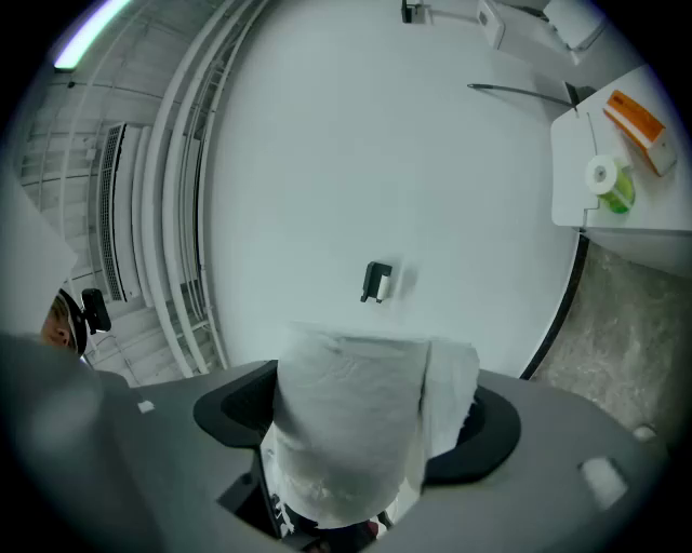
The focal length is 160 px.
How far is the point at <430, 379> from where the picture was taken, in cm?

7.0 cm

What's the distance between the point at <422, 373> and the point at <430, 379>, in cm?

0.7 cm

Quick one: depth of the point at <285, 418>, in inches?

2.9 in

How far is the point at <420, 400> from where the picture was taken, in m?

0.070 m

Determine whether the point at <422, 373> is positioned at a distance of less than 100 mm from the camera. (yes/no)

yes

